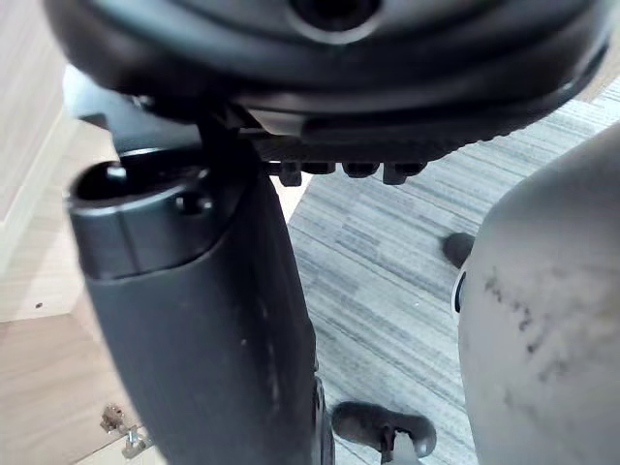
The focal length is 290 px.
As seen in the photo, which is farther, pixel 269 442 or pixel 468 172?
pixel 468 172

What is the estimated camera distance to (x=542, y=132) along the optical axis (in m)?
0.561

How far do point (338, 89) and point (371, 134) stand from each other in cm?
1.5

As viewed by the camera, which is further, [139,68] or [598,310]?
[598,310]

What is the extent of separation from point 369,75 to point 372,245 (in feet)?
1.910

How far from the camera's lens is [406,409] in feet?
1.789

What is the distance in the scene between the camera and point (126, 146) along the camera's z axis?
0.047 m

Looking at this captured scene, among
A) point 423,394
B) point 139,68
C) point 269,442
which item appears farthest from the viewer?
point 423,394

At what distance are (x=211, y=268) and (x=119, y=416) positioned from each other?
25.43 inches

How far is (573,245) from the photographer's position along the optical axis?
0.261ft

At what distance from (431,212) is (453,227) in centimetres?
5.0

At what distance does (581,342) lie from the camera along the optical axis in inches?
2.85

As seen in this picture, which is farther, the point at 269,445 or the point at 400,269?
the point at 400,269

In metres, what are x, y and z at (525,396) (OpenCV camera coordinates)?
(0.062, 0.047, 0.086)

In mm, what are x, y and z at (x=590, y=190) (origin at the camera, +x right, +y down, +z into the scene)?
(76, -13, 81)

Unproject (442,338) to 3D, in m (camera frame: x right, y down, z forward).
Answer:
(0.236, 0.189, 0.548)

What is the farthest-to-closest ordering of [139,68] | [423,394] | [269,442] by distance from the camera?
[423,394] → [269,442] → [139,68]

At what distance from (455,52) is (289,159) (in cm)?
4.6

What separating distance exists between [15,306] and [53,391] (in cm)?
21.7

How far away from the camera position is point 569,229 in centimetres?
8.3

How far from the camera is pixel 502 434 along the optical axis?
0.094m

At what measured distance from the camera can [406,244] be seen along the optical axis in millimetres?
595

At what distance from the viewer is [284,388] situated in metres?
0.065
